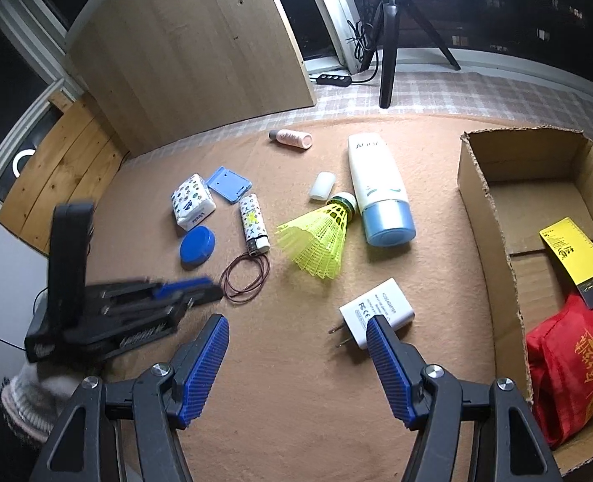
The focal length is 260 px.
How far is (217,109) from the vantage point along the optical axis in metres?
0.429

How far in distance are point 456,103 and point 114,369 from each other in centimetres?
61.6

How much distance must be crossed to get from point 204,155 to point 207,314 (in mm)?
292

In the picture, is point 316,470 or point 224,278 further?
point 224,278

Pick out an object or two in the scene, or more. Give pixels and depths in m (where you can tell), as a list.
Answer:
- cardboard box (476, 221): 0.175 m
- red pouch (577, 364)
- white charger (373, 309)
- yellow card (573, 250)
- ties (245, 275)

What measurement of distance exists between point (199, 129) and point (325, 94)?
271 millimetres

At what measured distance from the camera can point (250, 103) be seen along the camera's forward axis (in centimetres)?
40.4

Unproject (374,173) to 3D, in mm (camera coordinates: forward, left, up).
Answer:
(228, -73, 63)

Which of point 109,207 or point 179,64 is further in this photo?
point 109,207

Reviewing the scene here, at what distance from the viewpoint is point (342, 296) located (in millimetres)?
213

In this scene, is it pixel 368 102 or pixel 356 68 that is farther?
pixel 356 68

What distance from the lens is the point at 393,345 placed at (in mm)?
90

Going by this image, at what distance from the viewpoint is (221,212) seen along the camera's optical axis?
0.326 meters

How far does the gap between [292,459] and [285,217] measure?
23.6cm

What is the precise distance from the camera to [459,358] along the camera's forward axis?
151 mm

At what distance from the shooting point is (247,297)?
0.248 meters

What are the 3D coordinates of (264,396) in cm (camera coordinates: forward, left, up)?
(19.2, 2.7, -13.3)

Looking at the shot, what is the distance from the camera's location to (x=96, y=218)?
1.785ft
